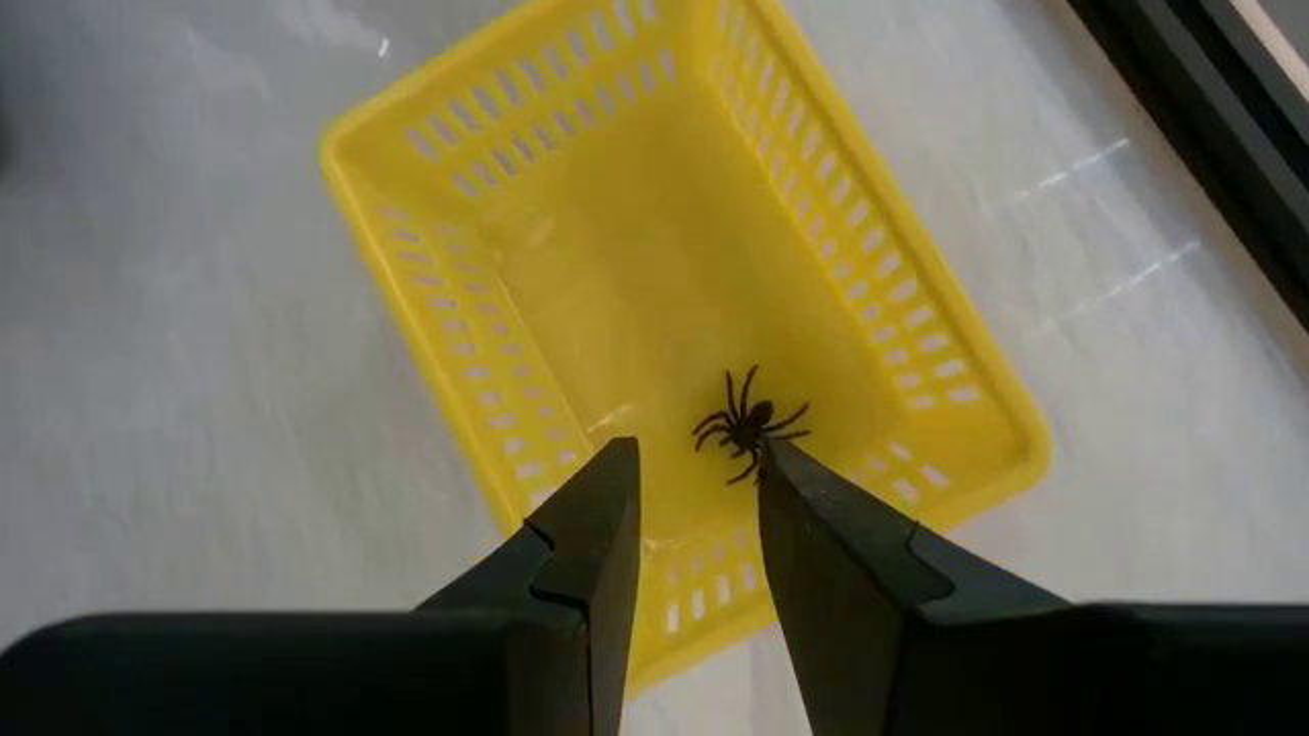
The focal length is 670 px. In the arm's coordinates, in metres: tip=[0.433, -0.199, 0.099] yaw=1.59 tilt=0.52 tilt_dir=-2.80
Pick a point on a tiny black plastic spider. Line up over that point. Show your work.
Tiny black plastic spider: pixel (743, 422)
Spot straight below the gripper: (743, 466)
Error right in the image ≈ 0.000 m
Error up in the image ≈ 0.013 m
Image right, in the arm's axes = (cos(yaw), sin(yaw)) = (cos(1.59), sin(1.59)) = (-0.019, 1.000)
Image up, in the arm's axes = (-sin(yaw), cos(yaw)) = (-1.000, -0.019)
Move = error right · image right + error up · image up = 0.000 · (-0.019, 1.000) + 0.013 · (-1.000, -0.019) = (-0.013, 0.000) m
New position = tip + move = (0.433, -0.199) + (-0.013, 0.000) = (0.420, -0.199) m
Length of the move = √((-0.013)² + 0.000²) = 0.013 m
Lined up before moving (within 0.02 m)? 0.013 < 0.02, so yes
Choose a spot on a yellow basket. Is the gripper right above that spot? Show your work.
Yellow basket: pixel (628, 215)
Spot straight below the gripper: (743, 466)
Error right in the image ≈ -0.034 m
Error up in the image ≈ 0.077 m
Image right, in the arm's axes = (cos(yaw), sin(yaw)) = (cos(1.59), sin(1.59)) = (-0.019, 1.000)
Image up, in the arm's axes = (-sin(yaw), cos(yaw)) = (-1.000, -0.019)
Move = error right · image right + error up · image up = -0.034 · (-0.019, 1.000) + 0.077 · (-1.000, -0.019) = (-0.076, -0.035) m
New position = tip + move = (0.433, -0.199) + (-0.076, -0.035) = (0.357, -0.234) m
Length of the move = √((-0.076)² + (-0.035)²) = 0.084 m
Lined up (within 0.02 m)? 0.084 ≥ 0.02, so no
